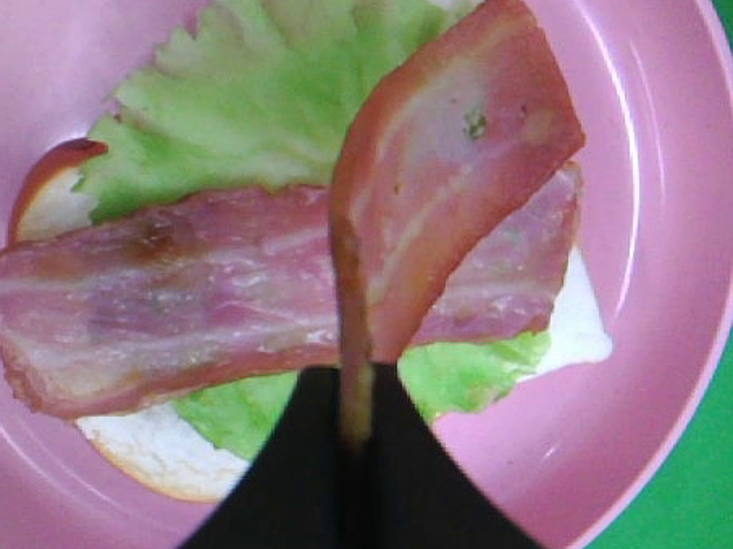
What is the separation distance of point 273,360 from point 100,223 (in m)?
0.050

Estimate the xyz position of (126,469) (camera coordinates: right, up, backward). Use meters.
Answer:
(-0.058, -0.046, -0.195)

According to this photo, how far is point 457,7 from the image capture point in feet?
0.591

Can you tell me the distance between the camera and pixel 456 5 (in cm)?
18.0

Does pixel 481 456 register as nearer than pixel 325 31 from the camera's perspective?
No

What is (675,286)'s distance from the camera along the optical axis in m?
0.216

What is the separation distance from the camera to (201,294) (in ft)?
0.574

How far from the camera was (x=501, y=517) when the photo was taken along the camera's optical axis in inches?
3.19

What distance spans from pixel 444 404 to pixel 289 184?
0.227 ft

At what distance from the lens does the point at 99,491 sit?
20.3 centimetres

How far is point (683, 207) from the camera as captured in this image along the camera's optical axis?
212mm

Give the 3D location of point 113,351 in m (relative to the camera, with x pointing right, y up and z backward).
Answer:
(-0.056, -0.017, -0.176)

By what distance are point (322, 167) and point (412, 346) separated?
0.048 metres

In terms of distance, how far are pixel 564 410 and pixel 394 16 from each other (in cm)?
11.9

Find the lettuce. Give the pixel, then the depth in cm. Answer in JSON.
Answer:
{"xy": [297, 104], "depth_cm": 17.5}

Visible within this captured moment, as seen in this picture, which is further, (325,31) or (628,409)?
(628,409)

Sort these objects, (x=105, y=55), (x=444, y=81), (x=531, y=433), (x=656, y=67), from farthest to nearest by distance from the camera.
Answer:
(x=531, y=433) → (x=656, y=67) → (x=105, y=55) → (x=444, y=81)

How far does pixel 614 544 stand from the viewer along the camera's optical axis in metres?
0.258
